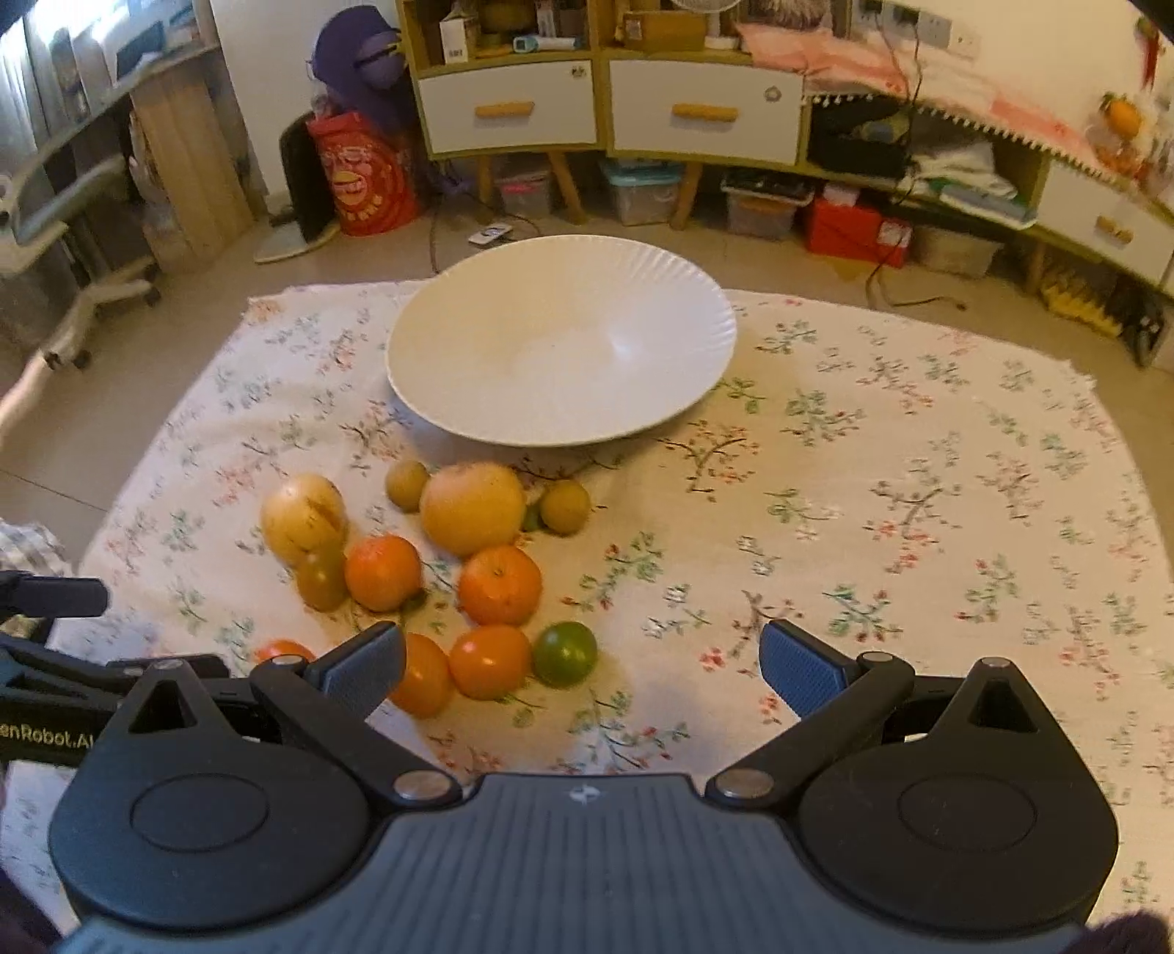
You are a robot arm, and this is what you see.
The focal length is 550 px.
Prompt: If one sentence says the red bag at (x=368, y=170) is not left of centre and another says the red bag at (x=368, y=170) is not right of centre, which sentence is wrong, the second or the first?
Response: the first

Prompt: Which side of centre, right or left, is the only one the red bag at (x=368, y=170) is absent from?
Response: right

